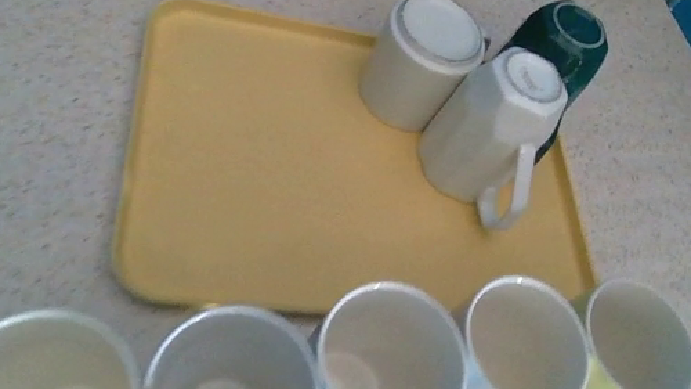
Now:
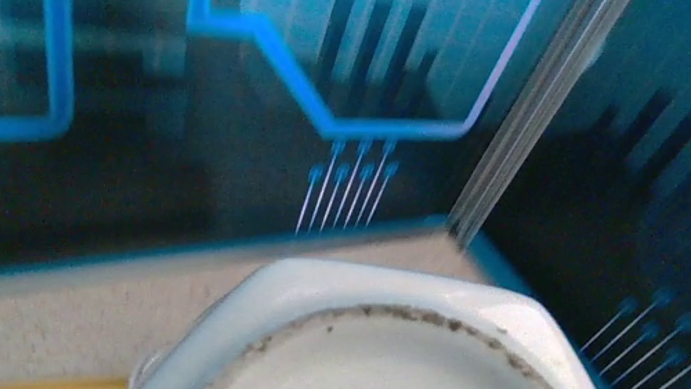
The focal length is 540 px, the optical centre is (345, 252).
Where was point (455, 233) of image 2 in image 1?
out of view
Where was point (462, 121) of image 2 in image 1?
out of view
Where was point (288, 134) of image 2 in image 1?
out of view
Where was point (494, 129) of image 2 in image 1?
out of view
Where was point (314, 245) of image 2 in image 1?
out of view
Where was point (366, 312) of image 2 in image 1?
moved
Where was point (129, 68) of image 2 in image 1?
out of view
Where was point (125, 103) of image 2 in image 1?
out of view
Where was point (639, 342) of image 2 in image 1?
out of view
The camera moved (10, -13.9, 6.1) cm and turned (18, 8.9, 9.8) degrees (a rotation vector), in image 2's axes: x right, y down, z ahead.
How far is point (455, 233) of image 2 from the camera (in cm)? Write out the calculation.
In image 1: out of view, so can't triangulate
Depth ≈ 82.3 cm
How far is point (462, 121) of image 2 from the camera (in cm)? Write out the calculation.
In image 1: out of view, so can't triangulate
Depth ≈ 68.6 cm
